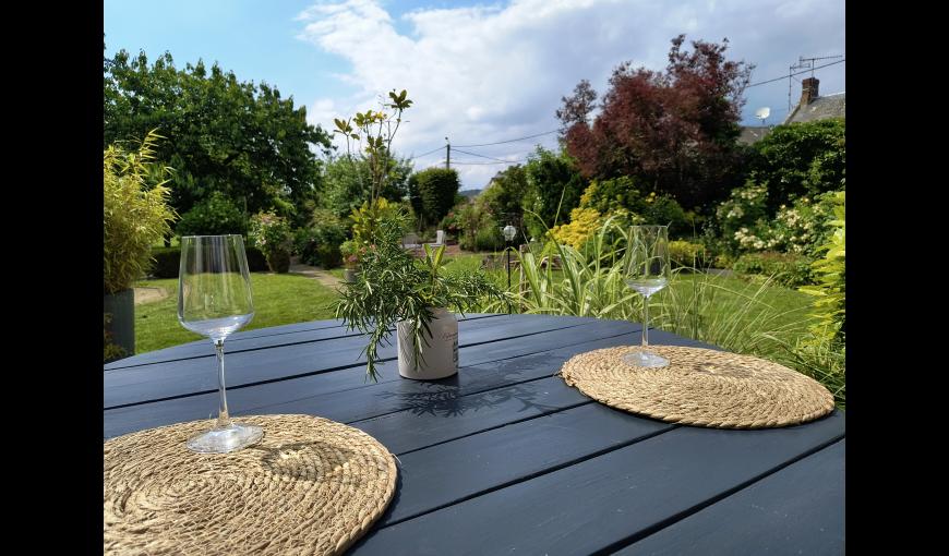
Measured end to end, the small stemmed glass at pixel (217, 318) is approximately 25.0 centimeters.
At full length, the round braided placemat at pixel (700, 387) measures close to 37.4 centimeters.
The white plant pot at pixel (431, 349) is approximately 11.3 centimeters in width.
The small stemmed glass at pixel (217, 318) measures 8.3 centimeters across.
